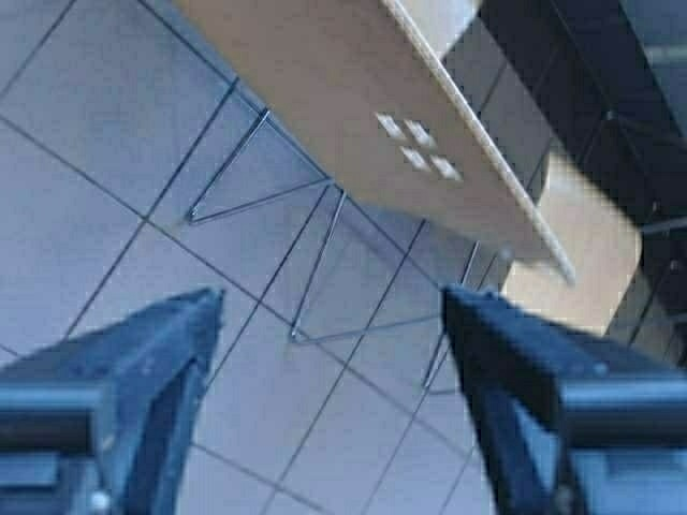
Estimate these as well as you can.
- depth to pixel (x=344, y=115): 2.1 feet
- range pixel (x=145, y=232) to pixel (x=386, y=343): 1.9 feet
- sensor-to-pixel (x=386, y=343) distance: 4.9 feet
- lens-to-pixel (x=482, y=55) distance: 5.1 feet
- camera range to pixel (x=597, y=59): 5.9 feet
